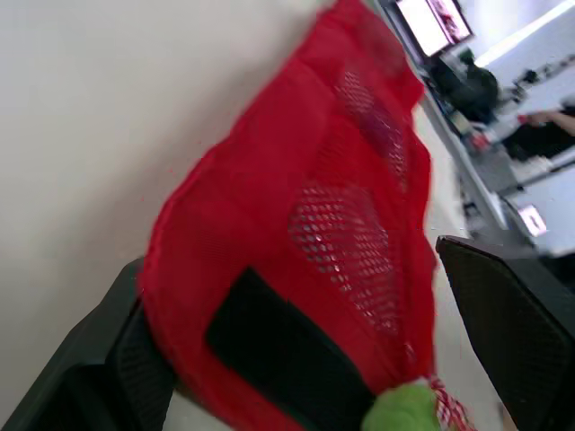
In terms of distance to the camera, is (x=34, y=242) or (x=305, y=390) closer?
(x=34, y=242)

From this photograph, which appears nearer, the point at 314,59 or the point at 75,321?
the point at 75,321

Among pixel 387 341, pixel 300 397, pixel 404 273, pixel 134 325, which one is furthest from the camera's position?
pixel 404 273

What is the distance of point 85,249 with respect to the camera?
0.081 metres

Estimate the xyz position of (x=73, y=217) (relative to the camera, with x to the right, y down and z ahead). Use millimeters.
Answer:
(-51, 0, 83)

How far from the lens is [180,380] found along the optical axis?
0.074 m

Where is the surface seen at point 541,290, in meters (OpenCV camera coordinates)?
(0.047, 0.013, 0.066)

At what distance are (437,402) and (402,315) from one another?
44 mm

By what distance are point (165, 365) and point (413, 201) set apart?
17.1 centimetres

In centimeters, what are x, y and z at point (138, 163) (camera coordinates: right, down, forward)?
(-4.3, -1.6, 10.0)

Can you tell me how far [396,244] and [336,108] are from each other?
7.6 cm

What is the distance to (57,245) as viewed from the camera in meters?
0.078

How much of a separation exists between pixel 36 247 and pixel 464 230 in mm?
415

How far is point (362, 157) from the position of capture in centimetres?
18.3

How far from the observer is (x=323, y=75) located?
0.188 metres

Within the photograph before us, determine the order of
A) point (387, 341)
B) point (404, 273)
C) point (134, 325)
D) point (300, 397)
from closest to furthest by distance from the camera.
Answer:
point (134, 325), point (300, 397), point (387, 341), point (404, 273)

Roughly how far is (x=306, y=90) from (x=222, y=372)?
0.415 feet

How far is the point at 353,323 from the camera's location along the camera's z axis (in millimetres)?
124

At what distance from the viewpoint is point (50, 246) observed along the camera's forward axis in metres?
0.077

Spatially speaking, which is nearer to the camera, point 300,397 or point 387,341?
point 300,397

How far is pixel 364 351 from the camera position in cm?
12.1

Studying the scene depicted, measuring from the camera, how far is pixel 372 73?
23.2 cm

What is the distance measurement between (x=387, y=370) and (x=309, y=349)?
4.0cm
